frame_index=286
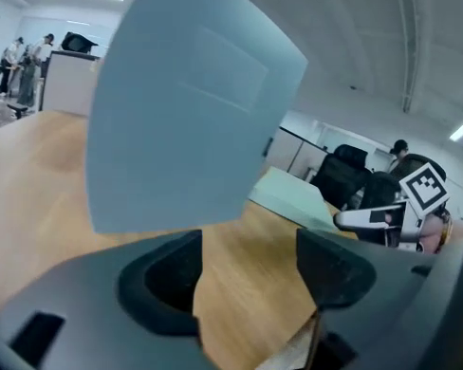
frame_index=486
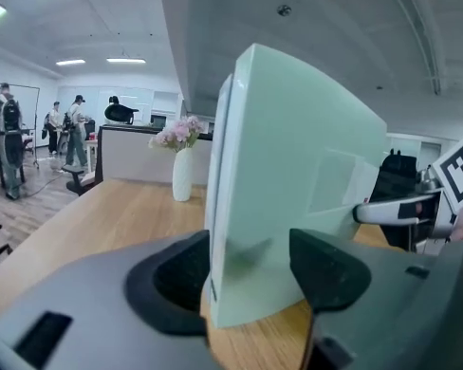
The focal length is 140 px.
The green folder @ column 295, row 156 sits 8 centimetres from the camera.
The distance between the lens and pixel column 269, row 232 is 10 centimetres.
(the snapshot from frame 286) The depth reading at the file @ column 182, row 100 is 12 centimetres.
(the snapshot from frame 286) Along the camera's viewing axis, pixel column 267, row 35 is 11 centimetres out.
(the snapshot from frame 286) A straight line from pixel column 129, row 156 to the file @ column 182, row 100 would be 8 centimetres long.
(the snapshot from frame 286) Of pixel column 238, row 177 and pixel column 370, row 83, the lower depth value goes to pixel column 238, row 177.
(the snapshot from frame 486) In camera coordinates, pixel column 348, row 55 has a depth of 169 centimetres.
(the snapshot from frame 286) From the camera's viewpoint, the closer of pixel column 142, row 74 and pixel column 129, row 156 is pixel column 142, row 74.
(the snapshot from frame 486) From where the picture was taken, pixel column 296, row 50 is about 217 centimetres away.
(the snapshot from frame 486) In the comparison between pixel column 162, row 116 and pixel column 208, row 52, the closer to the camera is pixel column 208, row 52.
